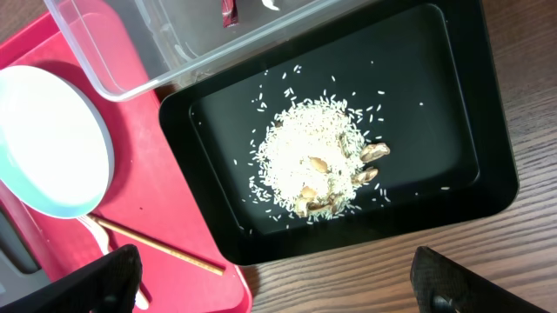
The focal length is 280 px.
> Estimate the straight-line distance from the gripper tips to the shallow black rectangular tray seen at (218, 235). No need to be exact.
21 centimetres.
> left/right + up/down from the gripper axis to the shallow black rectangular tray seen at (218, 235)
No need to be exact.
Left 6 centimetres, down 13 centimetres.
